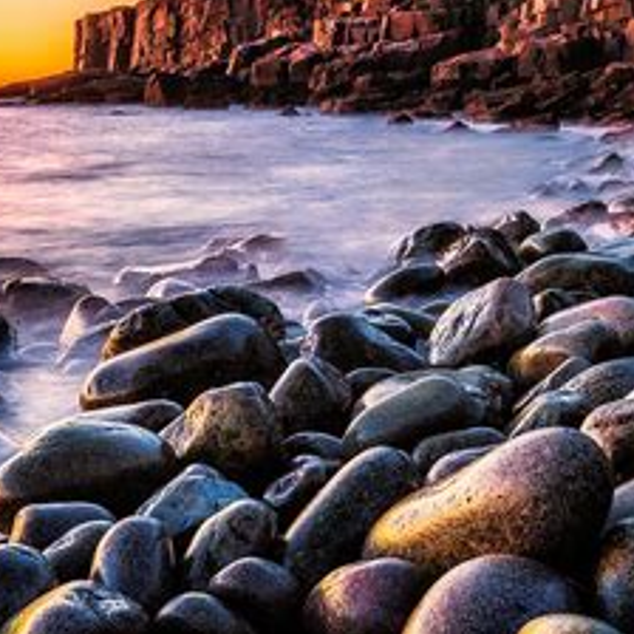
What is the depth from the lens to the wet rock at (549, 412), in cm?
317.6
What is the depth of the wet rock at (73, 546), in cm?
273.0
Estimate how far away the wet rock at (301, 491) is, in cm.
299.9
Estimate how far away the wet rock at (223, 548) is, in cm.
265.0
